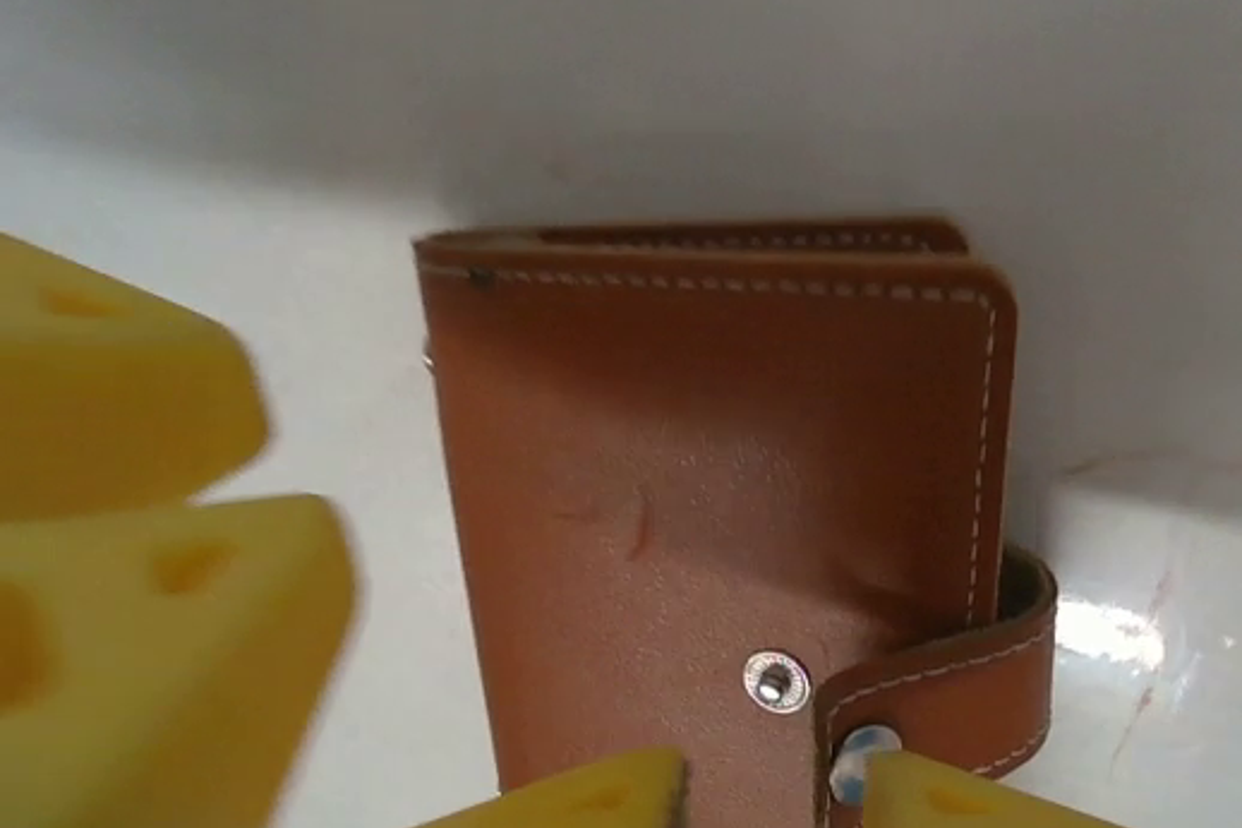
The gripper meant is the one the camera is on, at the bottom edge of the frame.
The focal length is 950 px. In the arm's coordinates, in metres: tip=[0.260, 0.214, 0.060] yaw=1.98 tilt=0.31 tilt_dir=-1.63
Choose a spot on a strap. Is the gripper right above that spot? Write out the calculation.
Strap: at (967, 697)
Spot straight below the gripper: (803, 732)
Gap right in the picture ≈ 0.017 m
Gap up in the picture ≈ 0.001 m
Picture right, in the arm's axes = (cos(yaw), sin(yaw)) = (cos(1.98), sin(1.98)) = (-0.398, 0.917)
Picture up, in the arm's axes = (-sin(yaw), cos(yaw)) = (-0.917, -0.398)
Move = gap right × picture right + gap up × picture up = 0.017 × (-0.398, 0.917) + 0.001 × (-0.917, -0.398) = (-0.008, 0.015) m
Target = tip + move = (0.260, 0.214) + (-0.008, 0.015) = (0.252, 0.229) m
Distance to move = √((-0.008)² + 0.015²) = 0.017 m
Lined up (within 0.02 m)? 0.017 < 0.02, so yes
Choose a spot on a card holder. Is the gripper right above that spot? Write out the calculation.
Card holder: at (727, 433)
Spot straight below the gripper: (803, 732)
Gap right in the picture ≈ -0.012 m
Gap up in the picture ≈ 0.029 m
Picture right, in the arm's axes = (cos(yaw), sin(yaw)) = (cos(1.98), sin(1.98)) = (-0.398, 0.917)
Picture up, in the arm's axes = (-sin(yaw), cos(yaw)) = (-0.917, -0.398)
Move = gap right × picture right + gap up × picture up = -0.012 × (-0.398, 0.917) + 0.029 × (-0.917, -0.398) = (-0.022, -0.023) m
Target = tip + move = (0.260, 0.214) + (-0.022, -0.023) = (0.238, 0.191) m
Distance to move = √((-0.022)² + (-0.023)²) = 0.032 m
Lined up (within 0.02 m)? 0.032 ≥ 0.02, so no
